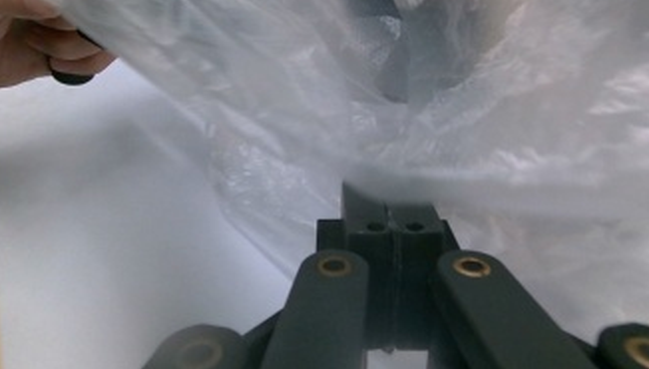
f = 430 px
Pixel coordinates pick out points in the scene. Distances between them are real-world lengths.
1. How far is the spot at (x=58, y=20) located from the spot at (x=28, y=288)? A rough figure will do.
About 140 mm.
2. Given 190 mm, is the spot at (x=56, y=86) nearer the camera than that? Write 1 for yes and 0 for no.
0
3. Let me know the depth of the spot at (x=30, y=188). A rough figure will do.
About 294 mm.
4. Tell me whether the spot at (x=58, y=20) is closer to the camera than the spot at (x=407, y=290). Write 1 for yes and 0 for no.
0
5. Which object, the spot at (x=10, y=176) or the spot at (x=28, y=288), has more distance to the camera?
The spot at (x=10, y=176).
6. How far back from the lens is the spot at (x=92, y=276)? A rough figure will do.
About 229 mm.
